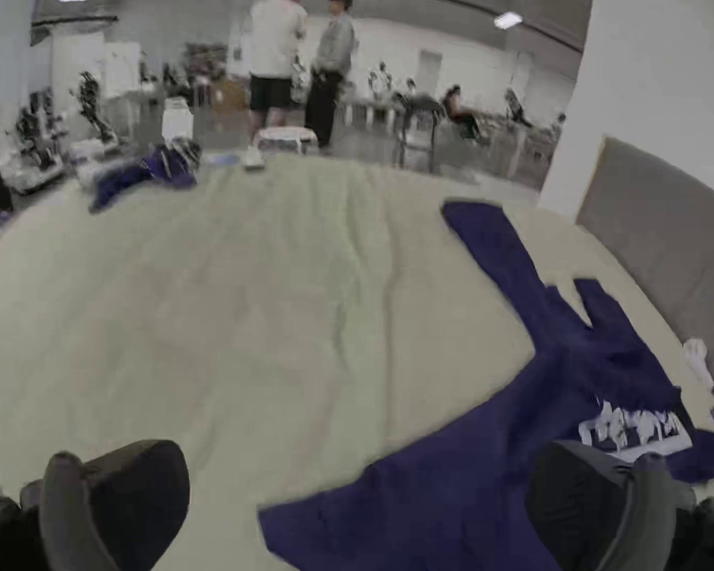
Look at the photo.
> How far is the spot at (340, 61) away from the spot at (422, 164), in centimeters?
136.7 cm.
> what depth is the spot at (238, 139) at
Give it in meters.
3.299 m.
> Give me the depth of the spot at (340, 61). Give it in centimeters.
228.3 cm.
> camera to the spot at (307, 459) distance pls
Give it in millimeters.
248 mm.
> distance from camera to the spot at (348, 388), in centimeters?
31.7 cm.
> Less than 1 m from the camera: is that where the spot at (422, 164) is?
No.
